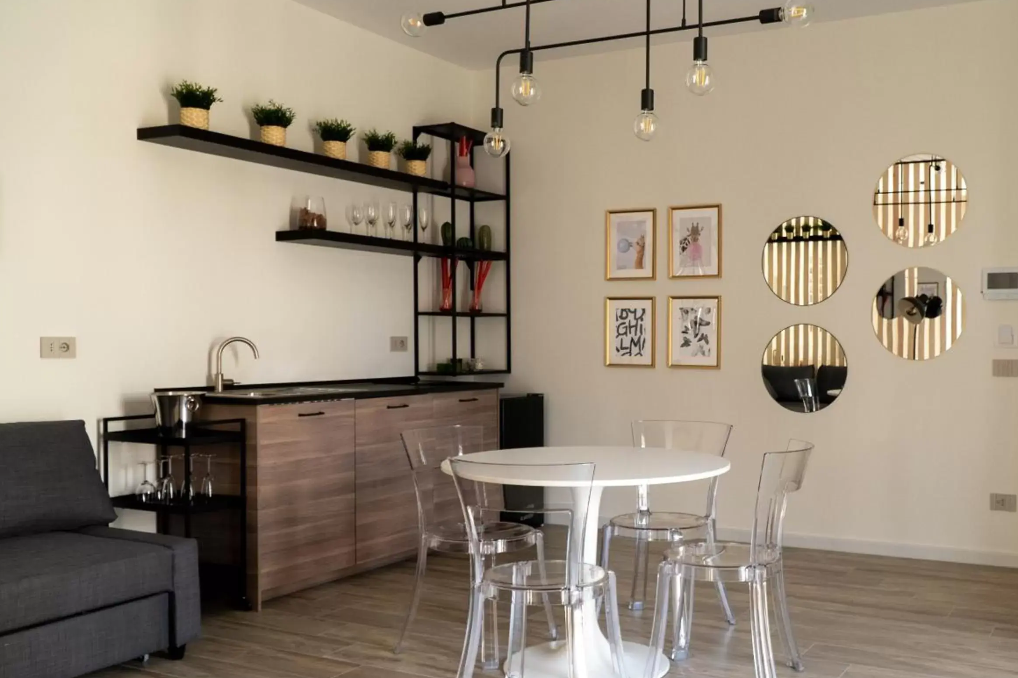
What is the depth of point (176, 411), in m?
4.36
